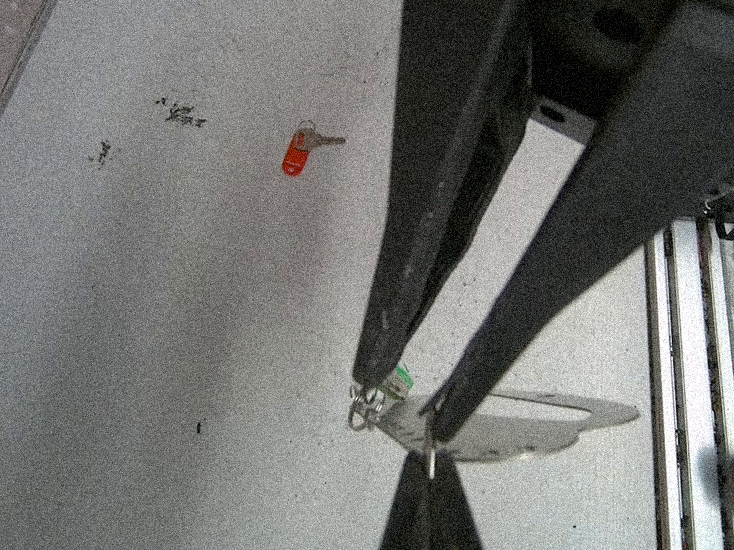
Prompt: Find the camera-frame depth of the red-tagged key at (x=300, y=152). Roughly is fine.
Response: 45 cm.

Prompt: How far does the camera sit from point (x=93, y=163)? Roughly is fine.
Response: 49 cm.

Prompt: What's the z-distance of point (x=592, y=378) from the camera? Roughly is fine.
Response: 35 cm.

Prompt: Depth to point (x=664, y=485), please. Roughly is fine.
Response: 32 cm.

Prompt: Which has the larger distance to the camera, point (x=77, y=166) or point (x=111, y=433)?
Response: Point (x=77, y=166).

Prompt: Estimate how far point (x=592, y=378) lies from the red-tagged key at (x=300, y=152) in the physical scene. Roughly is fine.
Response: 35 cm.

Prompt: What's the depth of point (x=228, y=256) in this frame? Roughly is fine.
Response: 44 cm.

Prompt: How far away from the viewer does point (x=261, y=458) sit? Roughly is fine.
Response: 39 cm.

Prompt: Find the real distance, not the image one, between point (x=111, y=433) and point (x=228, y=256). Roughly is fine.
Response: 17 cm.

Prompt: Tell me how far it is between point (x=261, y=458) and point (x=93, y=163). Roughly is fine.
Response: 35 cm.

